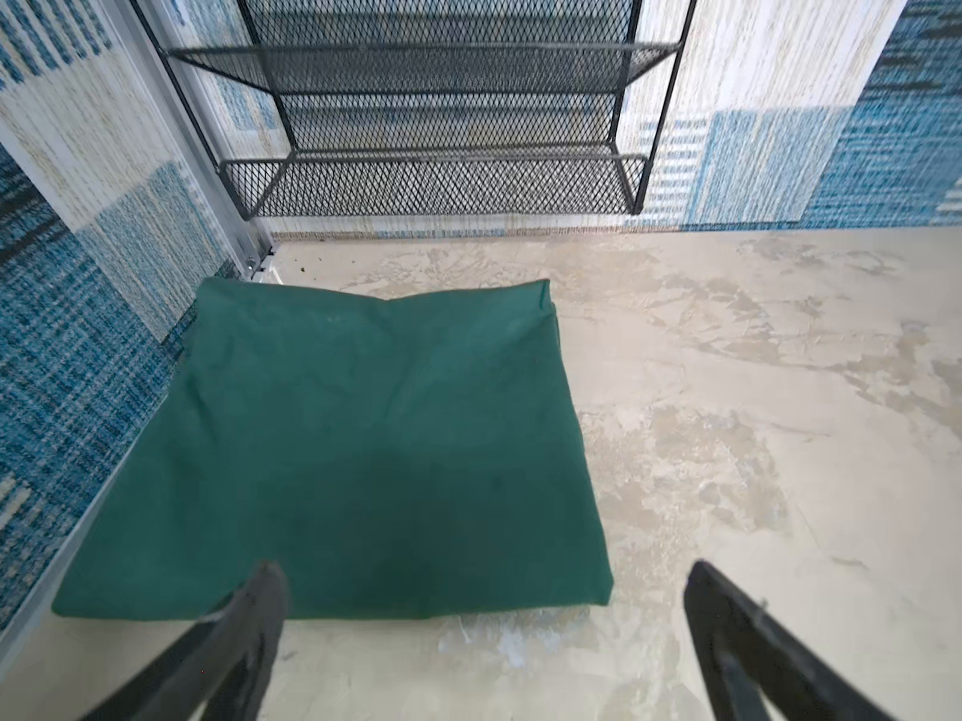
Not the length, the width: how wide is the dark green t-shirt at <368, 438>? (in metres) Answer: 0.276 m
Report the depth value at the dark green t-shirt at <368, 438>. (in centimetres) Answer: 26.0 cm
